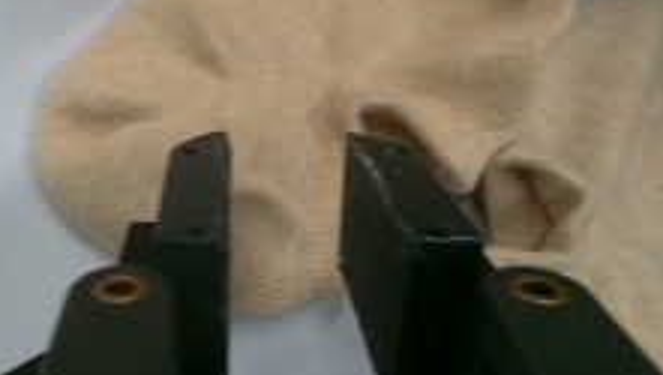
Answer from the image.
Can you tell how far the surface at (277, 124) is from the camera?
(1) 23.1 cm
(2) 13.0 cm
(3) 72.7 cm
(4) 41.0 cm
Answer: (2) 13.0 cm
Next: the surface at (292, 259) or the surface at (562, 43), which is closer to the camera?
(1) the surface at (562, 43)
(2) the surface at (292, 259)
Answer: (2) the surface at (292, 259)
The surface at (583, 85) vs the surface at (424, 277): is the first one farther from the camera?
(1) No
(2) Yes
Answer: (2) Yes
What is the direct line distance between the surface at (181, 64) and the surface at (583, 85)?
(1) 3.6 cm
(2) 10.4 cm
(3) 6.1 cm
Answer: (2) 10.4 cm
